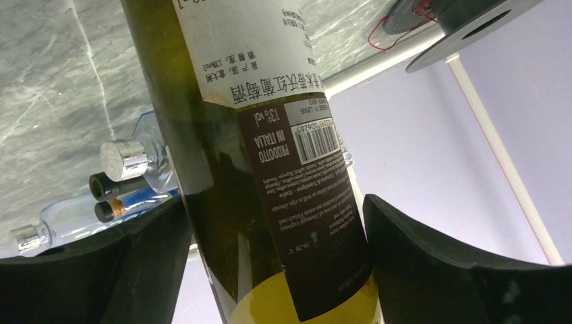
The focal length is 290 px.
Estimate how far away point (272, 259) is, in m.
0.096
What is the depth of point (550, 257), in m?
0.705
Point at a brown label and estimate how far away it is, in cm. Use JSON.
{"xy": [289, 131], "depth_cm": 9.7}
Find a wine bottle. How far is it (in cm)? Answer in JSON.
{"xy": [241, 107], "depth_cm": 9.3}
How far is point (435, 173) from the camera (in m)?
0.755
